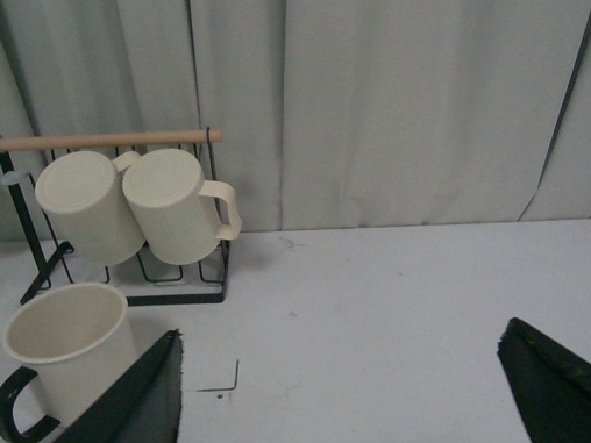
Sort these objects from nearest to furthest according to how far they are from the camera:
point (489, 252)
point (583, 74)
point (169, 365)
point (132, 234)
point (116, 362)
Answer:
point (169, 365)
point (116, 362)
point (132, 234)
point (583, 74)
point (489, 252)

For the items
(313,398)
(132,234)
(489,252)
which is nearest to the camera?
(313,398)

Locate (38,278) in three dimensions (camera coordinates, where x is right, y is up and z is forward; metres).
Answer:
(-0.301, -0.067, 0.533)

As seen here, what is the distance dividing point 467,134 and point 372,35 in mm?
174

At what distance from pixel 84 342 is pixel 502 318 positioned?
42.2 centimetres

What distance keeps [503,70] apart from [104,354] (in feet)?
1.64

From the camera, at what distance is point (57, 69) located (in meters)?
0.50

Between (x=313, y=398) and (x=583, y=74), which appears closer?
(x=313, y=398)

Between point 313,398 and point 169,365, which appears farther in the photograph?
point 313,398

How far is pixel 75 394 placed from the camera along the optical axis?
346 millimetres

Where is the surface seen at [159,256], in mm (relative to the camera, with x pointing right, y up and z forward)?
(-142, -37, 480)

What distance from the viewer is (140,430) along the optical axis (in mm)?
75

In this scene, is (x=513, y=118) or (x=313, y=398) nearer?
(x=313, y=398)

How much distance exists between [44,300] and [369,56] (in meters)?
0.40

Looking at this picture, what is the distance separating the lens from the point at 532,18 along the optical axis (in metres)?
0.49

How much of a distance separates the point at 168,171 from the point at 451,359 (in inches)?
12.67

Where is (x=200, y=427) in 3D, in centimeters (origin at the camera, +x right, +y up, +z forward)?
(-7.9, -17.1, 37.8)

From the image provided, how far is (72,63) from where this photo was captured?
0.48 metres

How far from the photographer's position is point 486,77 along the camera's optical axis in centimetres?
53.2

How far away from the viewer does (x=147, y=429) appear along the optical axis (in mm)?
77

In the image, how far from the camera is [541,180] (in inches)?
24.23

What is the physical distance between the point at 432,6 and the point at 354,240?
0.29 m

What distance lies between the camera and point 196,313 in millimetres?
501
